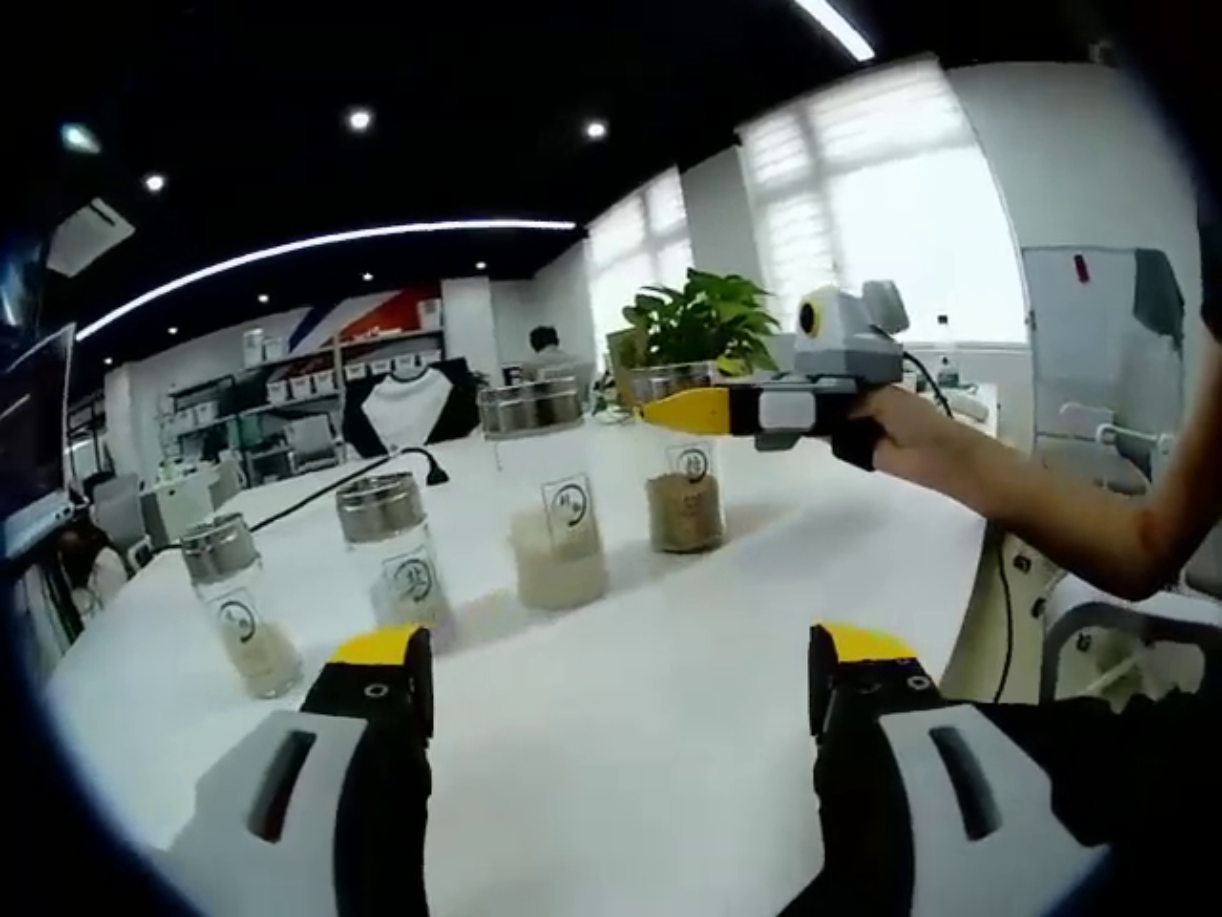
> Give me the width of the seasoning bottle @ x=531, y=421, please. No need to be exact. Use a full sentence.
A gripper closing on the seasoning bottle @ x=531, y=421 needs an opening of about 4cm.
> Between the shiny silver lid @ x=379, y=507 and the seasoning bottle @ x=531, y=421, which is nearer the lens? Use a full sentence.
Of the seasoning bottle @ x=531, y=421 and the shiny silver lid @ x=379, y=507, the one in front from the camera's view is the shiny silver lid.
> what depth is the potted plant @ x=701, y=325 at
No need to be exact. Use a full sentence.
The potted plant @ x=701, y=325 appears at a camera distance of 87cm.
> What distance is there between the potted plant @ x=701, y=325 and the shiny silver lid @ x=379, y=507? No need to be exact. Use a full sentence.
The real-world distance between the potted plant @ x=701, y=325 and the shiny silver lid @ x=379, y=507 is approximately 83cm.
